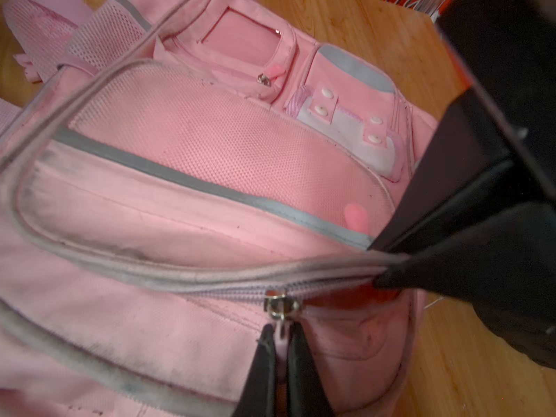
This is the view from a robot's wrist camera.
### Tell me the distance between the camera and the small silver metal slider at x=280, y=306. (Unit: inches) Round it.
4 in

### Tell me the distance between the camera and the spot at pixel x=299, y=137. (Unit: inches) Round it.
6 in

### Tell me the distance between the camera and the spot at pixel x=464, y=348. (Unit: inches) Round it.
10 in

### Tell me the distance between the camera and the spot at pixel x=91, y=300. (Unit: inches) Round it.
4 in

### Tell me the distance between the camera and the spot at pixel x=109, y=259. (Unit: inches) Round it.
4 in

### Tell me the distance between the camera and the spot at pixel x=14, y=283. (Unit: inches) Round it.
4 in

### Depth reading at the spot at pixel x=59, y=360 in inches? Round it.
3 in

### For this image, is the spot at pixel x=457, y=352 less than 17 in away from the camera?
yes

